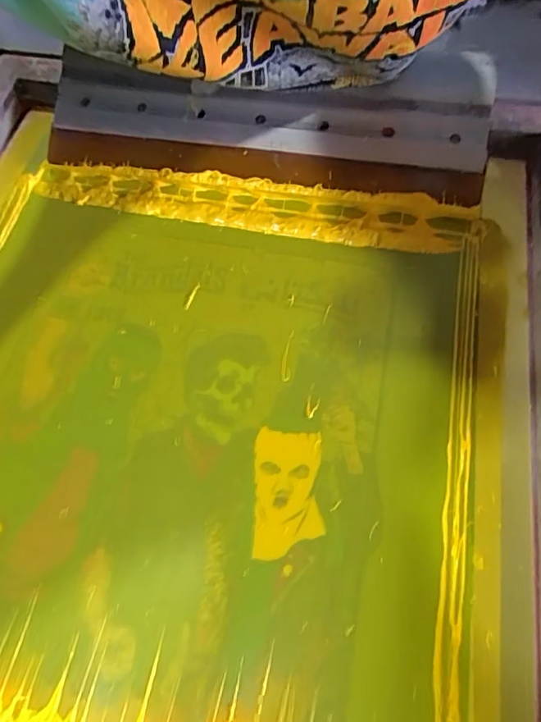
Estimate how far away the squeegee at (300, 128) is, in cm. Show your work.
Endpoints: (59, 86), (488, 131)
Physical span ≈ 35.1 cm
Apparent span = √((488 - 59)² + (131 - 86)²) = 431 px
Focal length ≈ 490 px
Depth = focal length × physical span / apparent span = 490 × 35.1 / 431 = 39.9 cm
